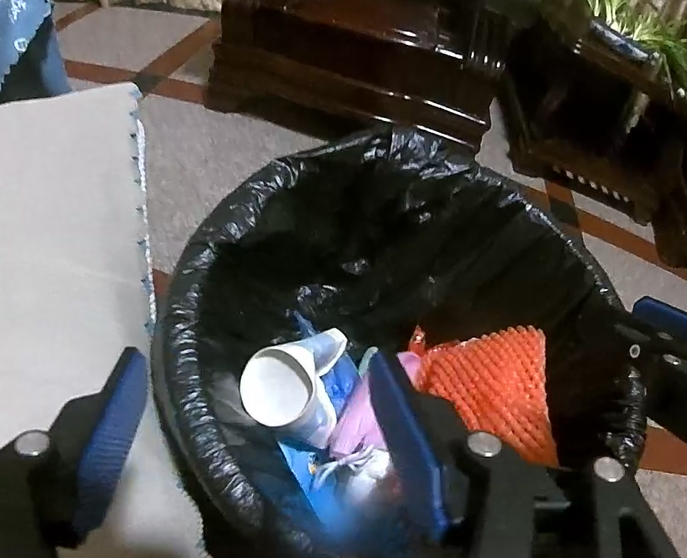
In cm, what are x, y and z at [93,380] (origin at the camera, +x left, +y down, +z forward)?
(14.3, 6.2, 23.1)

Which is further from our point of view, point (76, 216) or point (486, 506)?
point (76, 216)

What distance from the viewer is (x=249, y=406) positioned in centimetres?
26.0

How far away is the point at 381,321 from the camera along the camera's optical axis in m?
0.415

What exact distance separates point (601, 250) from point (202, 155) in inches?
48.21

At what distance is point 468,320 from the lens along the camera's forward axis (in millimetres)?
394

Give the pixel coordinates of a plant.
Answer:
[647,58]

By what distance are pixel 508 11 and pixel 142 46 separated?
4.455 ft

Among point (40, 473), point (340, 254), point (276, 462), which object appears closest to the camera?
point (40, 473)

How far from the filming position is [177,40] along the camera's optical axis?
1547 mm

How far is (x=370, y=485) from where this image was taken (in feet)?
0.892

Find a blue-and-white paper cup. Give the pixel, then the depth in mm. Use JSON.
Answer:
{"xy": [279, 390], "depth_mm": 264}

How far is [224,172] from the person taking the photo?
1098 millimetres

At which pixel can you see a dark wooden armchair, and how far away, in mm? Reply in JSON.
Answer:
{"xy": [374, 7], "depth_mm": 1188}

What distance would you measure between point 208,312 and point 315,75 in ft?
3.356

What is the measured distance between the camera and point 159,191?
1015 mm

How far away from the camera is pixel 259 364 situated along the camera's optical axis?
0.885 feet

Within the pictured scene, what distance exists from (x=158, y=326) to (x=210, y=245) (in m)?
0.063

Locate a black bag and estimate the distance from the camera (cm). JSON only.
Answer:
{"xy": [183, 294], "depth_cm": 25.1}

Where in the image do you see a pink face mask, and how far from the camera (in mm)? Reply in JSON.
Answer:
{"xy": [360, 419], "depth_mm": 296}

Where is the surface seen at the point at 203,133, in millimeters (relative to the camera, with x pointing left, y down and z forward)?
(388, -410, 1186)

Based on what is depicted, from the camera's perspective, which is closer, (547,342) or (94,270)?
(94,270)
